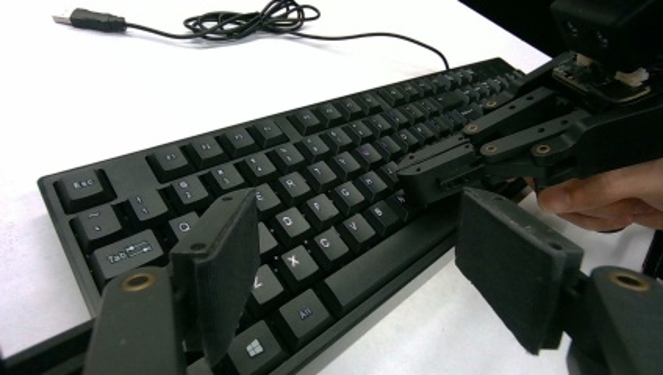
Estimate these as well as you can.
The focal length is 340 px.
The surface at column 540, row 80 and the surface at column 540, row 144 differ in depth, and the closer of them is the surface at column 540, row 144.
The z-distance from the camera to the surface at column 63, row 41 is 9.2 inches.
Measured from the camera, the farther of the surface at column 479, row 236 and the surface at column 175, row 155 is the surface at column 175, row 155.
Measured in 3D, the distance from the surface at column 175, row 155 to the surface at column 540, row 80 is 7.9 inches.
